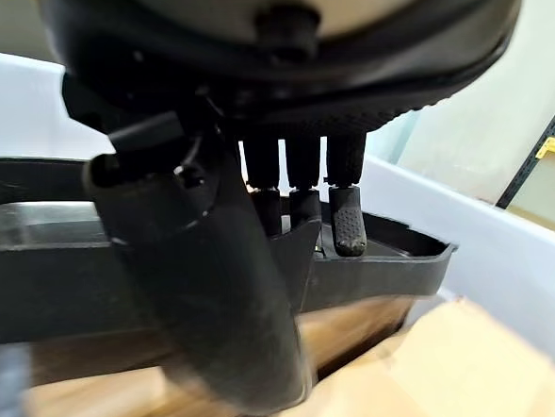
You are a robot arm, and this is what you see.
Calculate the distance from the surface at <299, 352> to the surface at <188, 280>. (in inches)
1.7 inches
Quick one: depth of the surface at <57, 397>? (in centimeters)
That's 8.2 centimeters.
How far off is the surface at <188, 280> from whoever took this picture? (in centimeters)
6.0 centimeters or so.
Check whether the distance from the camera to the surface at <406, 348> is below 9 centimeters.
No.
